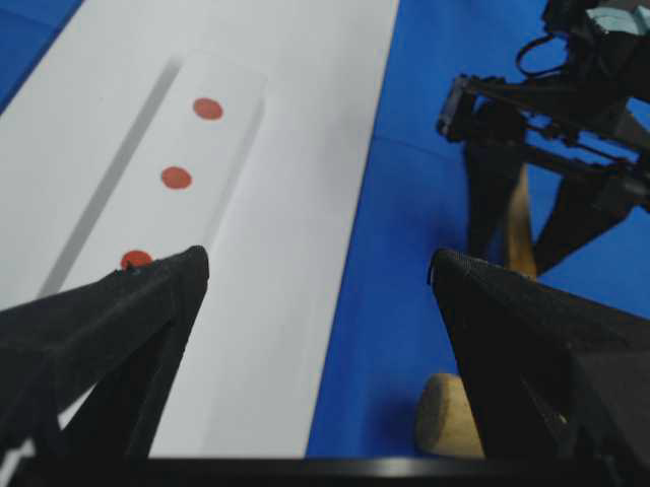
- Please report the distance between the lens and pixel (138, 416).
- 13 centimetres
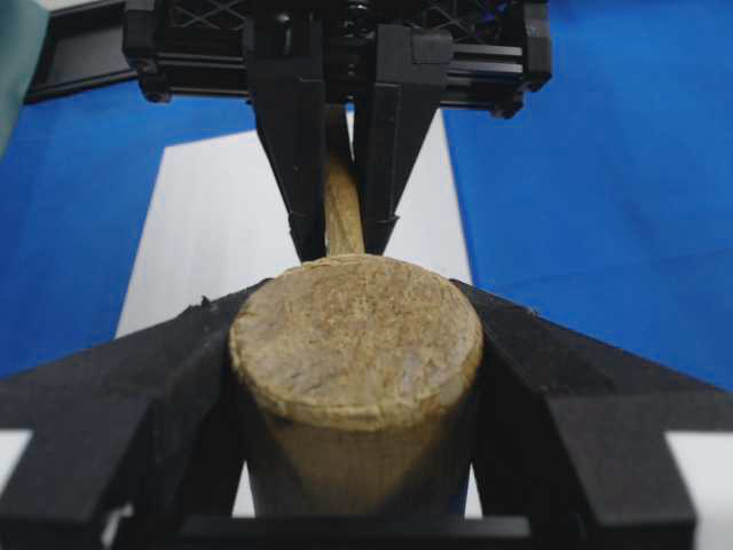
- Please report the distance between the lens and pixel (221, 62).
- 20 centimetres
